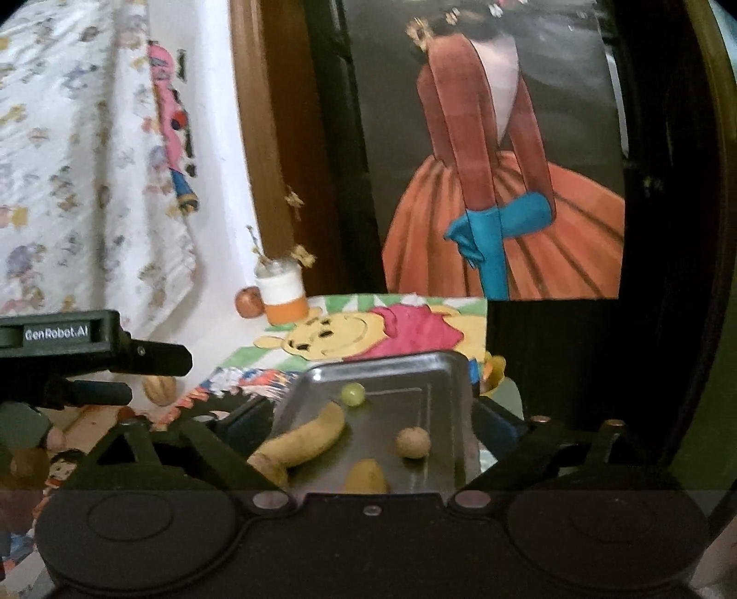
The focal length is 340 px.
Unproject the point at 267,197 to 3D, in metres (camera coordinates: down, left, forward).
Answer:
(-0.235, 0.205, 0.627)

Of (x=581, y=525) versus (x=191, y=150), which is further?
(x=191, y=150)

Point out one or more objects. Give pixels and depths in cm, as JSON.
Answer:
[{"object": "walnut-like fruit", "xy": [160, 390], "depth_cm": 38.5}, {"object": "metal tray", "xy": [442, 364], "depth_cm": 37.9}, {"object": "banana", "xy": [309, 443], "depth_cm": 28.6}, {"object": "orange dress", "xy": [498, 184], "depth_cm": 68.4}, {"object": "orange-red fruit", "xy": [249, 301], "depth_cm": 64.4}, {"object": "orange-and-white jar", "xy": [283, 295], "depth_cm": 57.8}]

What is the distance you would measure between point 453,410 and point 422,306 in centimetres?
28.8

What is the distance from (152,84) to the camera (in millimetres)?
405

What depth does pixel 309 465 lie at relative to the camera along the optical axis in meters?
0.286

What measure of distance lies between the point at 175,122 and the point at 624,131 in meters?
0.927

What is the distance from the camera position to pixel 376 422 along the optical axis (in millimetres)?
326

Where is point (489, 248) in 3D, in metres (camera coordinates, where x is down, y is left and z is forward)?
(-0.158, -0.269, 0.750)

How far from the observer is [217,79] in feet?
1.790

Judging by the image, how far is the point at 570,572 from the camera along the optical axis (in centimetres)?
3.3

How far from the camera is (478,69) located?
58.1 cm

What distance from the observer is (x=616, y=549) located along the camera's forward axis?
0.034 metres

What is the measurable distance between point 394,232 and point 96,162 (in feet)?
2.137

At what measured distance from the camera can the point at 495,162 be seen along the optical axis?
2.180 ft

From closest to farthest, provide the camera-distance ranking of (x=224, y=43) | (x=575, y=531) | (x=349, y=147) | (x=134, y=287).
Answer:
(x=575, y=531), (x=134, y=287), (x=224, y=43), (x=349, y=147)

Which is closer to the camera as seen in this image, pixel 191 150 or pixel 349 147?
pixel 191 150

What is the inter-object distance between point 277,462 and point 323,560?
0.237 meters
